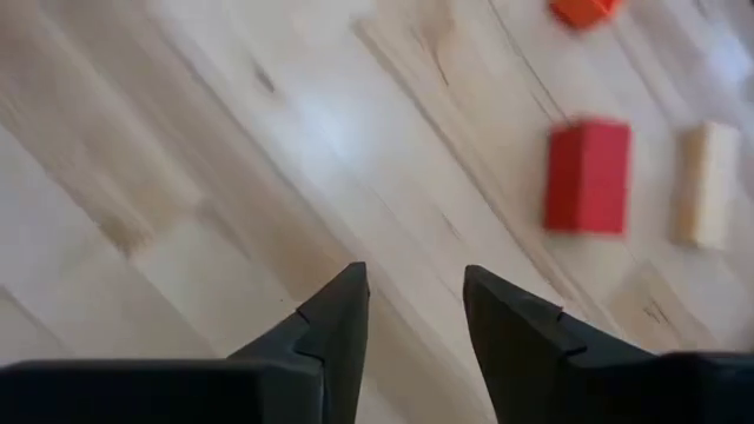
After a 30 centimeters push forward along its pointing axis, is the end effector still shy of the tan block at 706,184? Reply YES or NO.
NO

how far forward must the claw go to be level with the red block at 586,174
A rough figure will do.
Looks like 9 centimeters.

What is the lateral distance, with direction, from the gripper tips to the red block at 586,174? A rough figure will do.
9 centimeters right, roughly.

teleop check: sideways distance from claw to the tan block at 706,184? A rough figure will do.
It comes to 18 centimeters right.

